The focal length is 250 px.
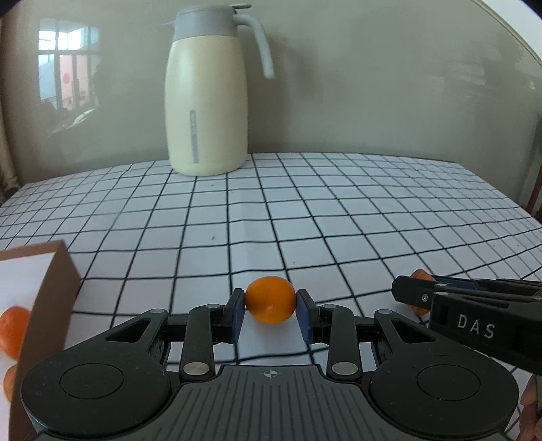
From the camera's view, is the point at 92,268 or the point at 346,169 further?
the point at 346,169

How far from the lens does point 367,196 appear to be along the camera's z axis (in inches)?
13.13

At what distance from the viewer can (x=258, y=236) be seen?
0.251 m

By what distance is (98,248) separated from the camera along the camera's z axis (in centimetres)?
22.2

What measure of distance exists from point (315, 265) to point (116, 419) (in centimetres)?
19.7

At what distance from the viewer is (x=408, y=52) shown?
396 mm

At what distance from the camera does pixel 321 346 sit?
0.153m

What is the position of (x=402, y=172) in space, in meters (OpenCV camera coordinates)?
(0.253, -0.119, 0.429)

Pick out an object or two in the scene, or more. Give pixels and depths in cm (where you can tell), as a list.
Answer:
- cream thermos jug (207, 92): 30.0 cm
- brown cardboard box (44, 292)
- small round orange fruit (270, 304): 13.7 cm

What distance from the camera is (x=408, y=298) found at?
14.9 cm

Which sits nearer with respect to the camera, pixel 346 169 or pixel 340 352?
pixel 340 352

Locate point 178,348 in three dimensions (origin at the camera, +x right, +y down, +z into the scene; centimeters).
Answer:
(-5.9, 7.2, 14.1)

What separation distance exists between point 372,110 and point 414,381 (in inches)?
21.88

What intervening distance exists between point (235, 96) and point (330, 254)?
0.262 meters

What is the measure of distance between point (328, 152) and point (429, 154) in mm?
295

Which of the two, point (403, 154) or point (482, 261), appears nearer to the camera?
point (482, 261)

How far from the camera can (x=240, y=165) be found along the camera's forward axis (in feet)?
1.296

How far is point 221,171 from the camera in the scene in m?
0.369
